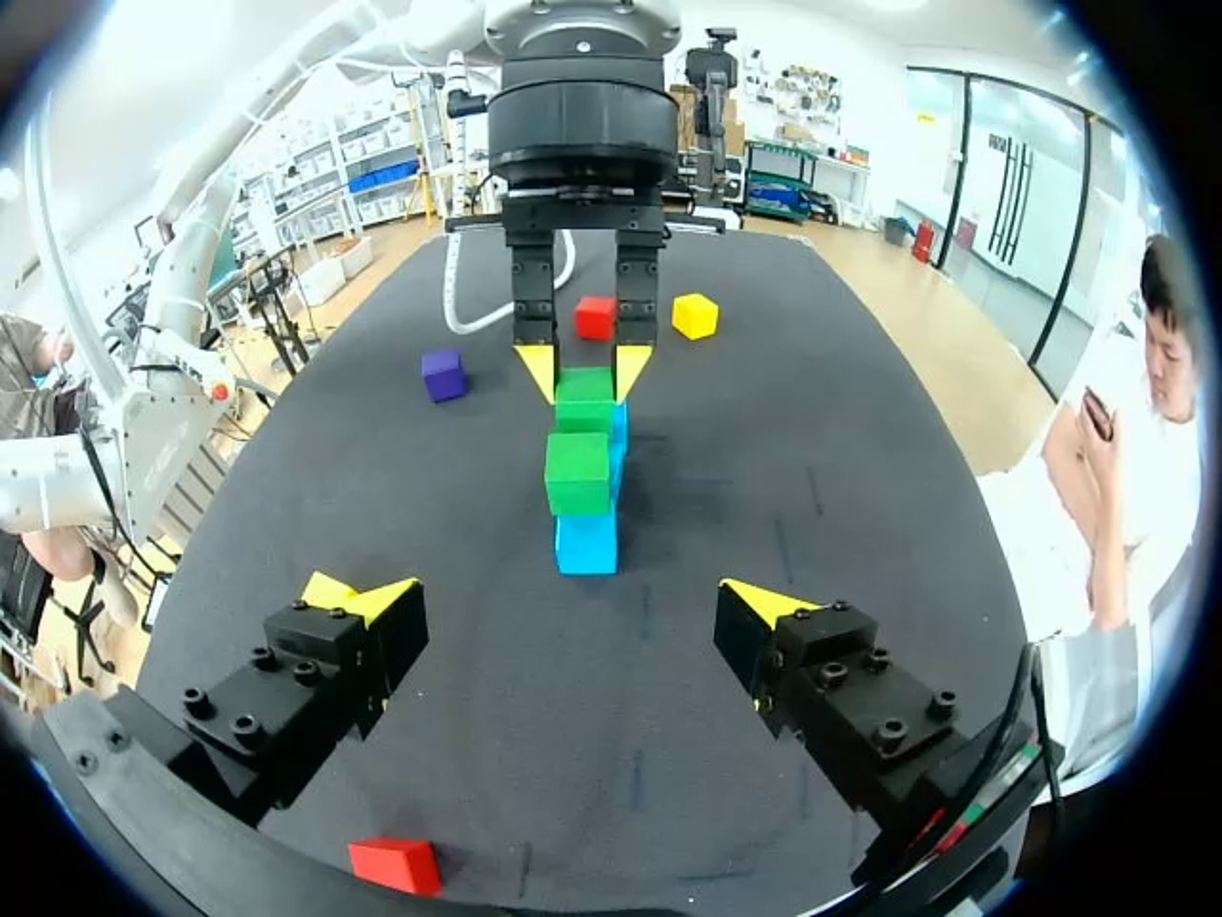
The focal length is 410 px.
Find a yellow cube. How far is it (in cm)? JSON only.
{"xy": [694, 316], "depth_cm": 34.2}
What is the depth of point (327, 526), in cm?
23.6
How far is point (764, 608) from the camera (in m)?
0.080
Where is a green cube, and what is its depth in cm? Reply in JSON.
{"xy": [579, 457], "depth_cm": 19.0}
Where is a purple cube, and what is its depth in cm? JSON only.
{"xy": [443, 373], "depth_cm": 30.0}
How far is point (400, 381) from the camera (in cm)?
34.1
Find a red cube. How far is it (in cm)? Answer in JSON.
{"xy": [596, 310], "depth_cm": 34.4}
